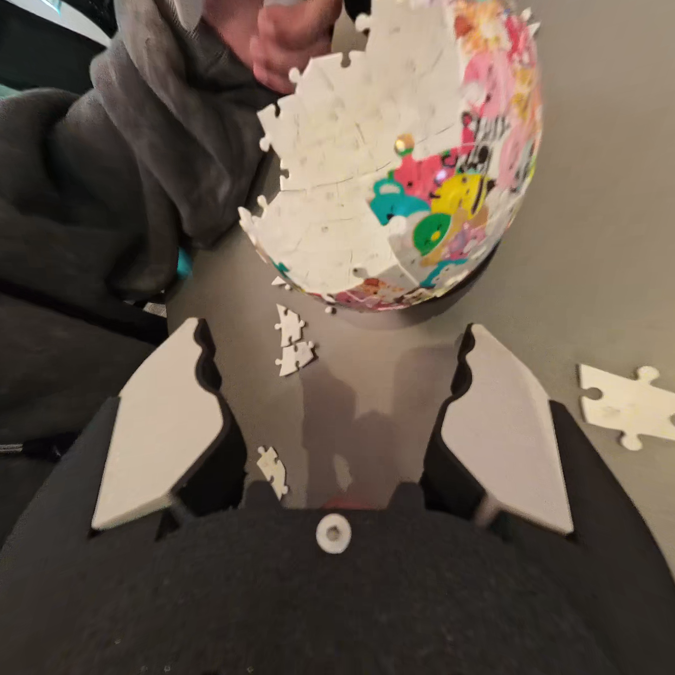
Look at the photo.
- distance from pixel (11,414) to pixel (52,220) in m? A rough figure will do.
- About 0.19 metres
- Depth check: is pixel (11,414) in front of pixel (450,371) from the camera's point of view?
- No
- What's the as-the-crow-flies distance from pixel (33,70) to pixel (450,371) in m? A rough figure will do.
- About 1.48 metres
